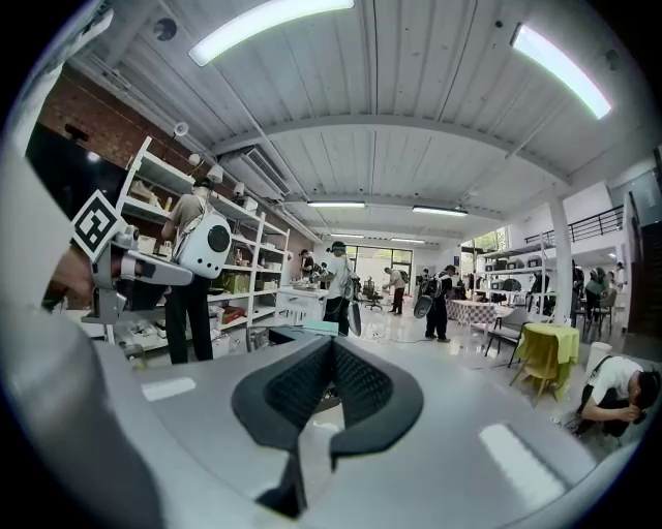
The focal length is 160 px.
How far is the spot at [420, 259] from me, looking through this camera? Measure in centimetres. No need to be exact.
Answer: 499 cm
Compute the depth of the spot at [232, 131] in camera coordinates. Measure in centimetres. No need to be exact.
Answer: 166 cm
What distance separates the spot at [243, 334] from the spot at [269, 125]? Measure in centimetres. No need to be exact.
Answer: 309 cm
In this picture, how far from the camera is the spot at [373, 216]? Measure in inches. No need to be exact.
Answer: 178 in
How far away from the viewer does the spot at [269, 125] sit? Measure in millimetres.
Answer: 1623 mm
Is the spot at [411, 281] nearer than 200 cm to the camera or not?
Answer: no
